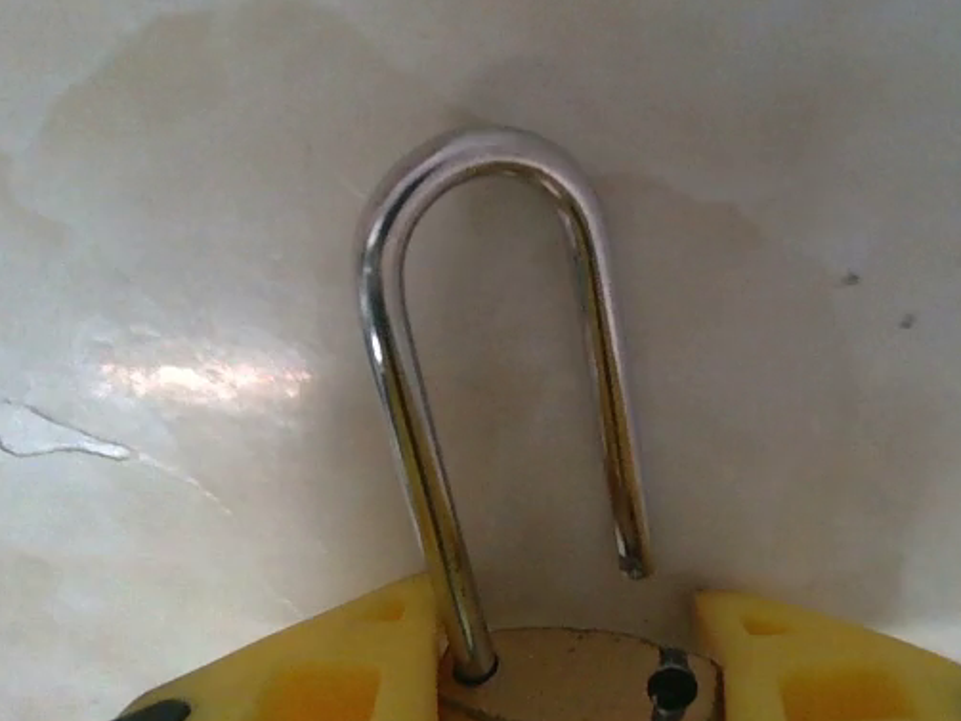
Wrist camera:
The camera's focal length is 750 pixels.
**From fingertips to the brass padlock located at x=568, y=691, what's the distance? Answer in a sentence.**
The distance from the fingertips to the brass padlock located at x=568, y=691 is 0.019m.

